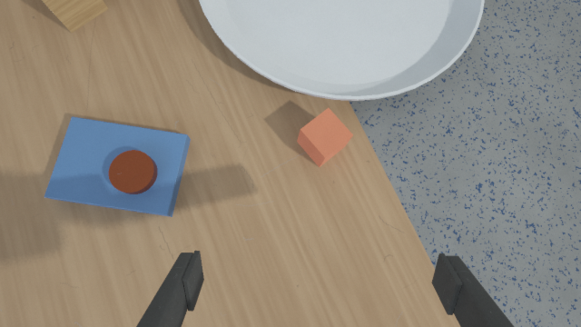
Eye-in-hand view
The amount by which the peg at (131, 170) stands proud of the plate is 7 millimeters.
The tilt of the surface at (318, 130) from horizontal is 0 deg.
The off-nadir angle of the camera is 15 deg.
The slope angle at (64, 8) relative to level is 90 deg.
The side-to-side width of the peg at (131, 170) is 27 millimeters.
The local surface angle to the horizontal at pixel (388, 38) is 0 deg.
